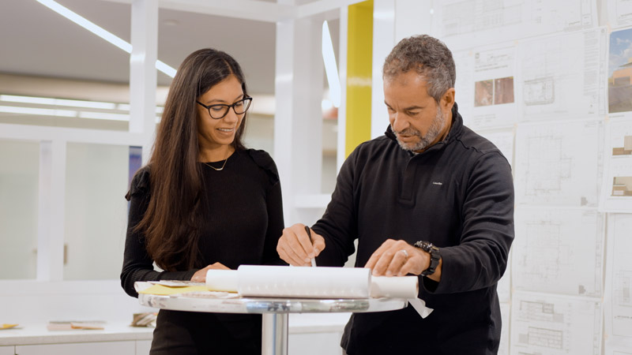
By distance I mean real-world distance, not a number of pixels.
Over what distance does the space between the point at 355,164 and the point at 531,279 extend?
1035 millimetres

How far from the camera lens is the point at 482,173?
1785mm

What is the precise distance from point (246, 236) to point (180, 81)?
475mm

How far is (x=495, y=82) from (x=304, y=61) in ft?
4.99

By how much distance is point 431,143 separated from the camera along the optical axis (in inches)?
75.1

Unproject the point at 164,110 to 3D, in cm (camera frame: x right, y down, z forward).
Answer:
(-43, -19, 215)

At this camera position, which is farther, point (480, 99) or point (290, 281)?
point (480, 99)

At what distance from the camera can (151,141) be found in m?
3.33

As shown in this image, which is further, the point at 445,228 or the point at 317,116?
the point at 317,116

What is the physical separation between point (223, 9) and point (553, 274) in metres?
2.27

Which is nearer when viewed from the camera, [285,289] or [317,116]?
[285,289]

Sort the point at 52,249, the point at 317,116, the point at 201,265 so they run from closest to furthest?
1. the point at 201,265
2. the point at 52,249
3. the point at 317,116

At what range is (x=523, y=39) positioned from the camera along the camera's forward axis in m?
2.80

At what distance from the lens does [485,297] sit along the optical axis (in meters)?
1.80

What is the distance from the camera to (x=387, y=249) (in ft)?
4.91

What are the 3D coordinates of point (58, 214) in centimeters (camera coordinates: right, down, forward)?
(-123, 18, 360)

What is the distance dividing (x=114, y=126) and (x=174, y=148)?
7.42m

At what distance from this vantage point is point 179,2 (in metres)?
3.89

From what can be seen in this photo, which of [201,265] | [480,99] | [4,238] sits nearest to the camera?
[201,265]

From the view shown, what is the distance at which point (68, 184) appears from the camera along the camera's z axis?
828 cm

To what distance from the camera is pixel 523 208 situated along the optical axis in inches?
108

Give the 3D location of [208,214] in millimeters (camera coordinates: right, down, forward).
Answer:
(-291, 100, 2045)

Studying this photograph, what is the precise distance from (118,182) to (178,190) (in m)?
7.60
